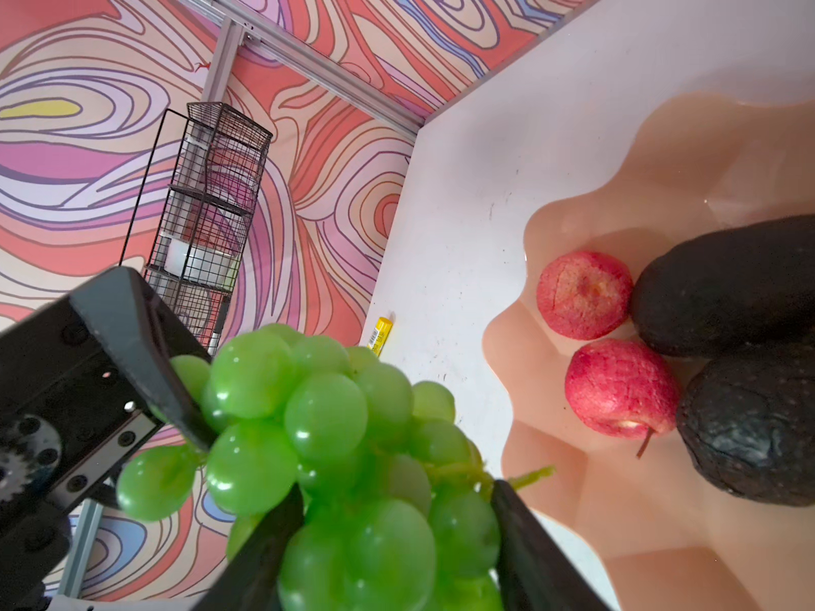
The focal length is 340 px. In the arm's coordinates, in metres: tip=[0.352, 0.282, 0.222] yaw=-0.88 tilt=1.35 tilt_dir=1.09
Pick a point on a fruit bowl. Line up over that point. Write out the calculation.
Fruit bowl: at (724, 162)
Where the gripper would land: (709, 532)
Offset right in the picture ≈ 0.096 m
Offset up in the picture ≈ 0.154 m
Picture right, in the arm's axes = (cos(yaw), sin(yaw)) = (cos(-0.88), sin(-0.88)) = (0.637, -0.771)
Picture up, in the arm's axes = (-sin(yaw), cos(yaw)) = (0.771, 0.637)
Move = offset right · picture right + offset up · picture up = 0.096 · (0.637, -0.771) + 0.154 · (0.771, 0.637) = (0.180, 0.024) m
New position = tip + move = (0.352, 0.282) + (0.180, 0.024) = (0.532, 0.306) m
Length of the move = √(0.180² + 0.024²) = 0.182 m
Already lined up (within 0.02 m)? 0.182 ≥ 0.02, so no
